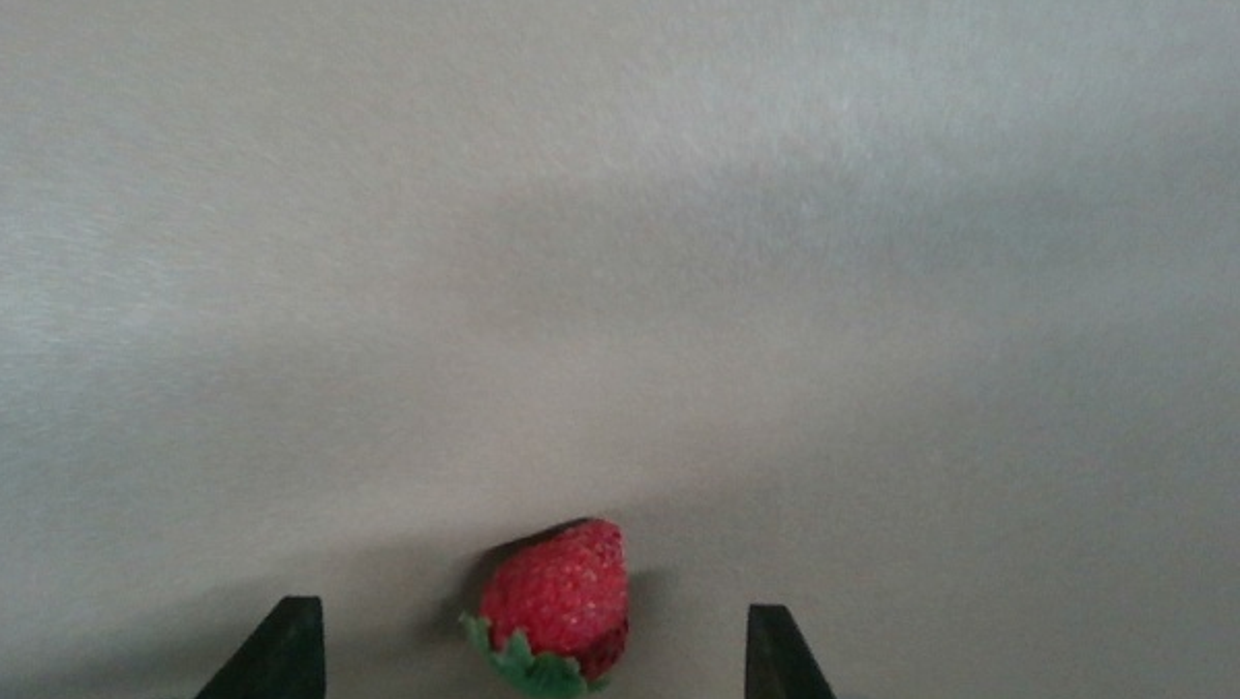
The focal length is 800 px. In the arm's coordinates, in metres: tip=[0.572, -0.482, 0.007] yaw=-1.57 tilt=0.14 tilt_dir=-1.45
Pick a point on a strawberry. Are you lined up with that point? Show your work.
Strawberry: at (548, 623)
Going straight down, the gripper lands at: (534, 655)
Error right in the image ≈ 0.002 m
Error up in the image ≈ 0.012 m
Image right, in the arm's axes = (cos(yaw), sin(yaw)) = (cos(-1.57), sin(-1.57)) = (0.001, -1.000)
Image up, in the arm's axes = (-sin(yaw), cos(yaw)) = (1.000, 0.001)
Move = error right · image right + error up · image up = 0.002 · (0.001, -1.000) + 0.012 · (1.000, 0.001) = (0.012, -0.002) m
Target = tip + move = (0.572, -0.482) + (0.012, -0.002) = (0.584, -0.484) m
Length of the move = √(0.012² + (-0.002)²) = 0.012 m
Lined up (within 0.02 m)? 0.012 < 0.02, so yes
